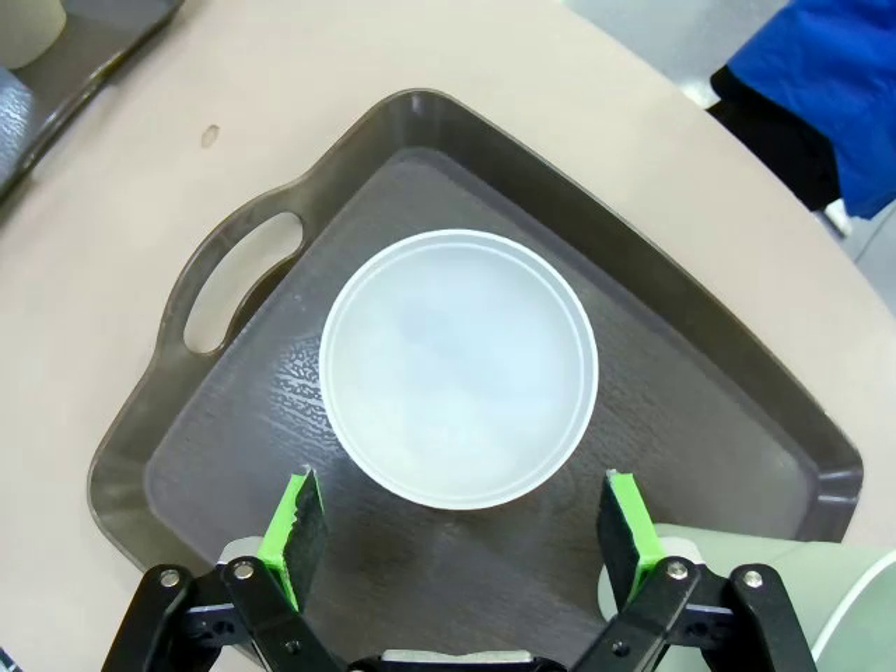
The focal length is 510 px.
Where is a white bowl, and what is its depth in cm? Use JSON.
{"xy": [459, 368], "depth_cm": 24.7}
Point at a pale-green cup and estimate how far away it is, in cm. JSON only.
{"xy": [823, 571], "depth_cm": 11.4}
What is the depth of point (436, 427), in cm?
23.7
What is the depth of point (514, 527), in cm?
24.6
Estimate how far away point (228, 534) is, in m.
0.23
